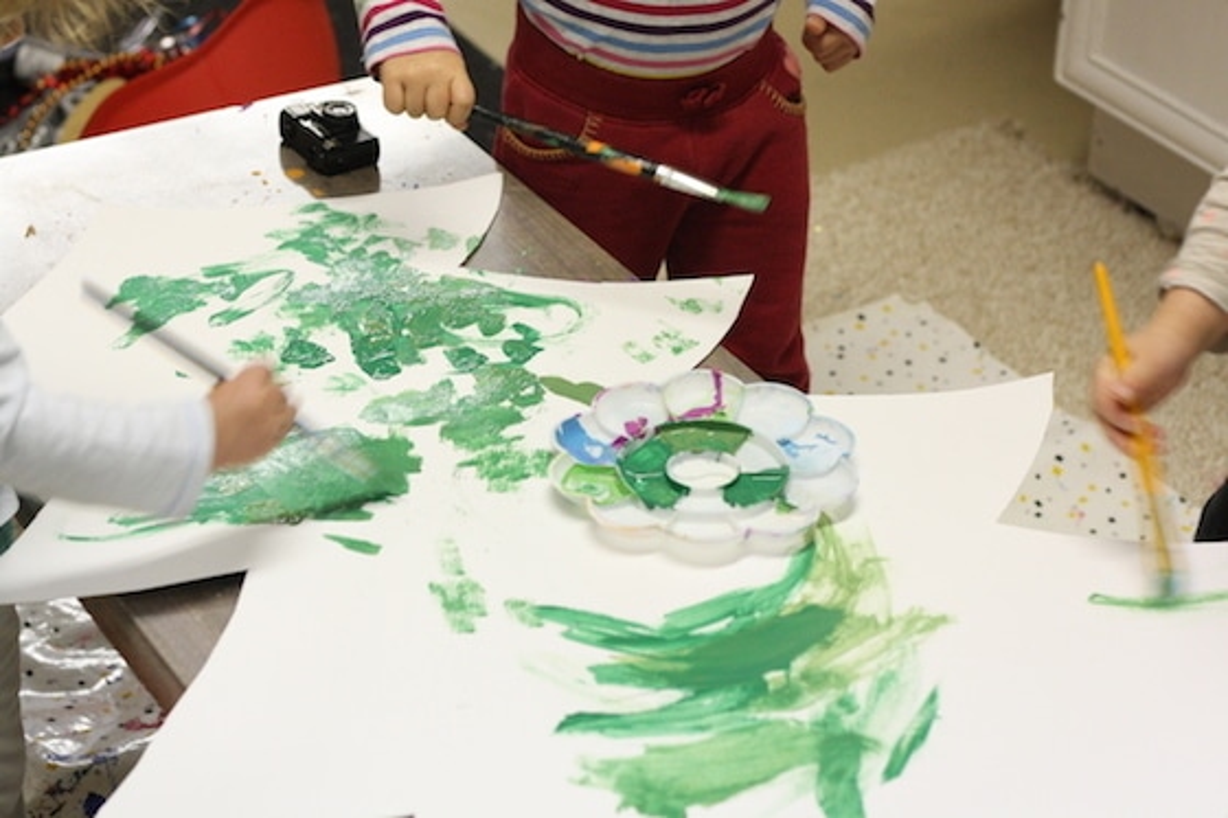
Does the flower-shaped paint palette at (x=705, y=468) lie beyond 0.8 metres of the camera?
Yes
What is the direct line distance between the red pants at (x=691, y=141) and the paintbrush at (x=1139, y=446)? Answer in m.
0.45 metres
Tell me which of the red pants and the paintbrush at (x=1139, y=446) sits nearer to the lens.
The paintbrush
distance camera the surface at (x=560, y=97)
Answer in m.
1.74 metres
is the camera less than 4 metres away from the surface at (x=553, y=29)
Yes
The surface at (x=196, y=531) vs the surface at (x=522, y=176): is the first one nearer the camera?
Yes
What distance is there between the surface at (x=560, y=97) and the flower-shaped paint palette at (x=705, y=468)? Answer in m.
0.40 metres
